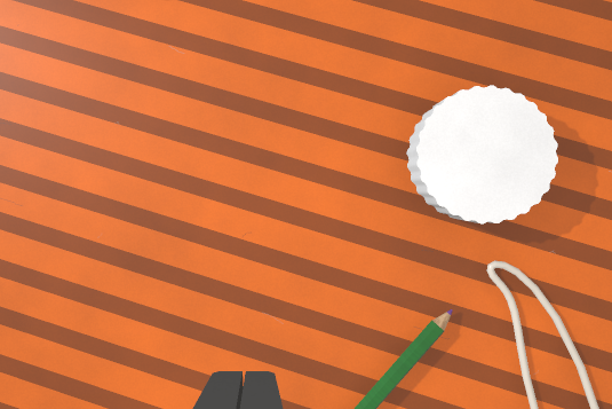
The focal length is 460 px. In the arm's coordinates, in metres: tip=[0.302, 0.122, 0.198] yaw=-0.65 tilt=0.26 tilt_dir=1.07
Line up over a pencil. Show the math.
Pencil: pixel (386, 384)
Spot straight below the gripper: (275, 284)
Offset right in the picture ~ 0.049 m
Offset up in the picture ~ -0.041 m
Picture right, in the arm's axes = (cos(yaw), sin(yaw)) = (cos(-0.65), sin(-0.65)) = (0.796, -0.605)
Picture up, in the arm's axes = (-sin(yaw), cos(yaw)) = (0.605, 0.796)
Move = offset right * picture right + offset up * picture up = 0.049 * (0.796, -0.605) + (-0.041) * (0.605, 0.796) = (0.014, -0.062) m
Target = tip + move = (0.302, 0.122) + (0.014, -0.062) = (0.316, 0.060) m
Length of the move = sqrt(0.014**2 + (-0.062)**2) = 0.064 m
Already lined up (within 0.02 m)? 0.064 >= 0.02, so no
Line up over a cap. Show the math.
Cap: pixel (483, 155)
Spot straight below the gripper: (275, 284)
Offset right in the picture ~ 0.086 m
Offset up in the picture ~ 0.058 m
Picture right, in the arm's axes = (cos(yaw), sin(yaw)) = (cos(-0.65), sin(-0.65)) = (0.796, -0.605)
Picture up, in the arm's axes = (-sin(yaw), cos(yaw)) = (0.605, 0.796)
Move = offset right * picture right + offset up * picture up = 0.086 * (0.796, -0.605) + 0.058 * (0.605, 0.796) = (0.104, -0.006) m
Target = tip + move = (0.302, 0.122) + (0.104, -0.006) = (0.406, 0.116) m
Length of the move = sqrt(0.104**2 + (-0.006)**2) = 0.104 m
Already lined up (within 0.02 m)? 0.104 >= 0.02, so no
